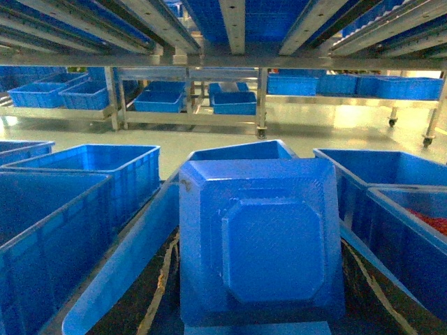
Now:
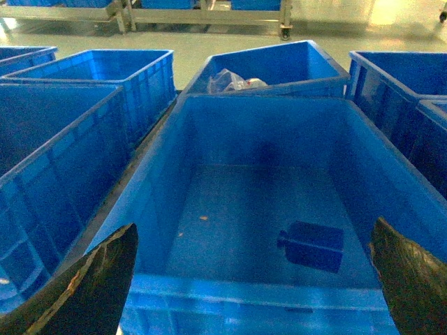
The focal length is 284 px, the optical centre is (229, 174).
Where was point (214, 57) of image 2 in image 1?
[196, 152]
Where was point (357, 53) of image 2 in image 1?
[318, 150]
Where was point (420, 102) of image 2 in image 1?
[369, 189]
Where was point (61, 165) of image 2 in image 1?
[47, 244]
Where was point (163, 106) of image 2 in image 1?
[147, 194]
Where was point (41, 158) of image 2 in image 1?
[31, 236]
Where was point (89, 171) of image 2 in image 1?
[71, 251]
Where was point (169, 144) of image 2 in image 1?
[151, 224]
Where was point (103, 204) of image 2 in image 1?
[80, 286]
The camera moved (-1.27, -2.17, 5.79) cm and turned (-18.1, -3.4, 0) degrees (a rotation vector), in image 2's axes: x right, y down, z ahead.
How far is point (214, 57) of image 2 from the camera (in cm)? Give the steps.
Same point in image 1: (196, 152)
Lens distortion: small
Corrected for the turn = (196, 152) rotated by (18.1, 3.4, 0) degrees = (211, 57)
Disparity in x = 211 - 214 = -3 px, too small to triangulate
Depth by eye ≈ 95.3 cm
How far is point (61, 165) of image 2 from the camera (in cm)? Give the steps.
Same point in image 1: (47, 244)
Lens distortion: small
Corrected for the turn = (47, 244) rotated by (18.1, 3.4, 0) degrees = (74, 152)
Disparity in x = 74 - 61 = 13 px
Pixels from centre = 74 - 229 = -155 px
Depth = (focal length · move right - pixels from centre · move ahead) / disparity = (284 · (-1.27) - (-155) · 5.79) / 13 = (-360.68 - (-897.45)) / 13 = 536.77 / 13 = 41.3 cm
